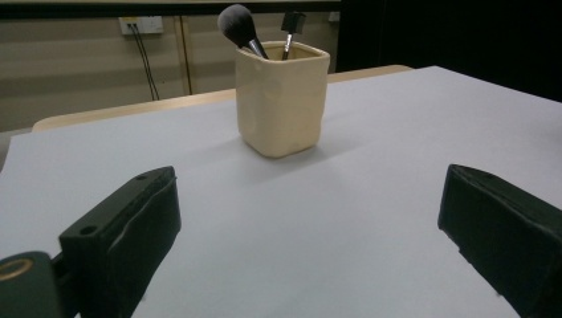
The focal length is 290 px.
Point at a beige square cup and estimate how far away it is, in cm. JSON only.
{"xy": [280, 85], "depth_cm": 27.0}
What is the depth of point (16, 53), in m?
1.07
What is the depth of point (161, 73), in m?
1.40
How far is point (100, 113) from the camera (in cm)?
45.4
